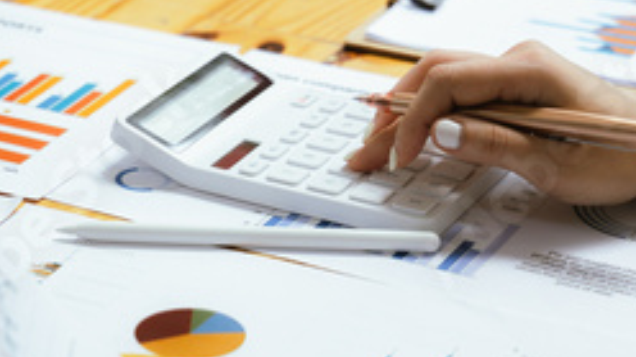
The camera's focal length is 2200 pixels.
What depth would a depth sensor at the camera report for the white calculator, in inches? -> 39
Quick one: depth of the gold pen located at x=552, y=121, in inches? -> 37
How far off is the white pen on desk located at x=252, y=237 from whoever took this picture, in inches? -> 37
